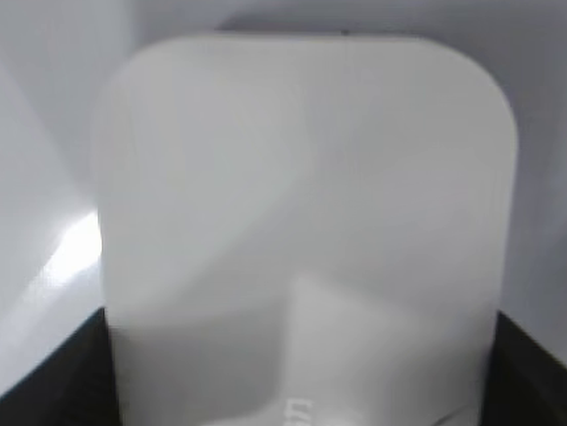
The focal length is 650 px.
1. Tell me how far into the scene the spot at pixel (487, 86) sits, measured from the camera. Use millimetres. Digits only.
88
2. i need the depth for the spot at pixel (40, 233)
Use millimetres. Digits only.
151
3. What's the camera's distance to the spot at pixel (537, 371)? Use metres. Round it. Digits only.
0.09
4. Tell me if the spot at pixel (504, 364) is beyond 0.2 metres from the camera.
no
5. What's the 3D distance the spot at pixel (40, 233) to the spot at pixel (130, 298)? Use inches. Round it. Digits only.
2
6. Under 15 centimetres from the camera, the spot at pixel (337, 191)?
yes
